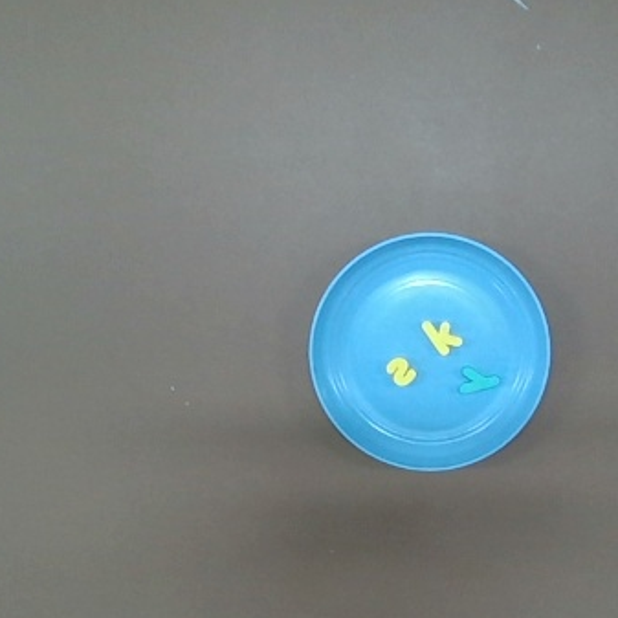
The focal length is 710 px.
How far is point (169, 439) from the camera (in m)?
0.629
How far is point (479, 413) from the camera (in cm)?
60.6
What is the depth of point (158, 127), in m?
0.585
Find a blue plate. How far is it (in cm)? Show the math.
Position in the image: (387, 301)
Edge pixels: (309, 352), (551, 352)
Apparent size = 551 - 309 = 242 px
Real size: about 19.8 cm
Distance from the camera = focal length * real size / apparent size = 710 * 19.8 / 242 = 58.1 cm
